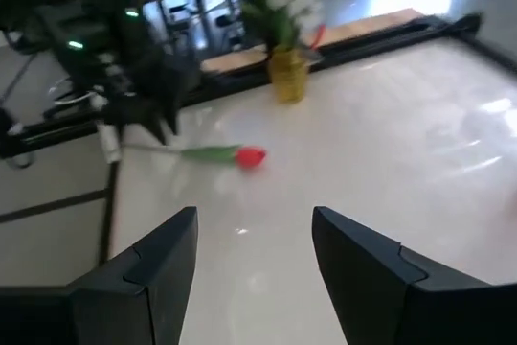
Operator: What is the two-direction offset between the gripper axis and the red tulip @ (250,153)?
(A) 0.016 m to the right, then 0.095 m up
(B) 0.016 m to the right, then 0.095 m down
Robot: (B)
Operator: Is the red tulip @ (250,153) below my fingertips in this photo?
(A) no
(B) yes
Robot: (A)
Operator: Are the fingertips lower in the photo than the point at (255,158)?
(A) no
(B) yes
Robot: (B)
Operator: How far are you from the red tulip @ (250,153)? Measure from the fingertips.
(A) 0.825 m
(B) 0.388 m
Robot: (B)
